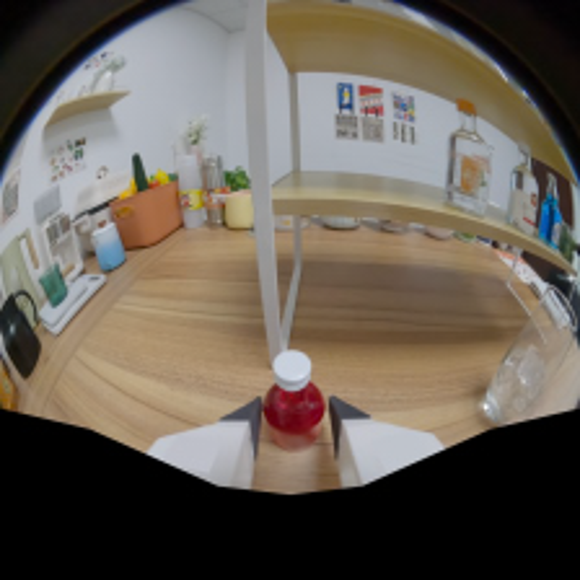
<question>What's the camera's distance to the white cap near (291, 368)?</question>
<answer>99 millimeters</answer>
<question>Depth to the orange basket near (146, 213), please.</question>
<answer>451 millimeters</answer>
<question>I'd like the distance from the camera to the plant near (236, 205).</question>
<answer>506 millimeters</answer>
